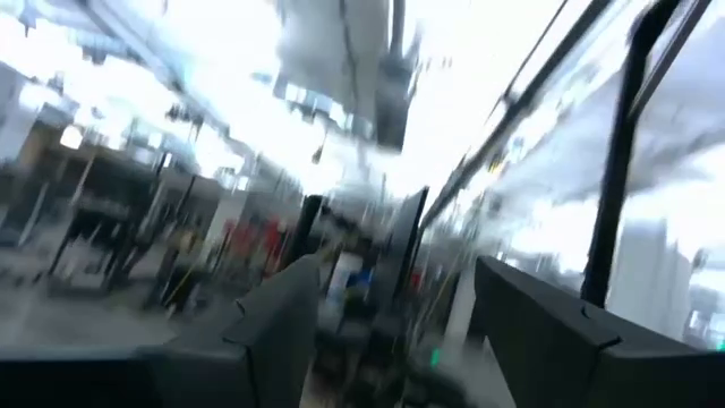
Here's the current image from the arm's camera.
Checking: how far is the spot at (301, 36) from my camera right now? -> 280.6 centimeters
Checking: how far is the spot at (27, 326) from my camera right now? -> 251.2 centimeters
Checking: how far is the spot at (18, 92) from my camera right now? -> 312.5 centimeters
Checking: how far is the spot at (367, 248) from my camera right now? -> 150.0 centimeters
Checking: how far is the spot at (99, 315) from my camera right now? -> 308.5 centimeters
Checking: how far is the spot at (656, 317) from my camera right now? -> 313.0 centimeters
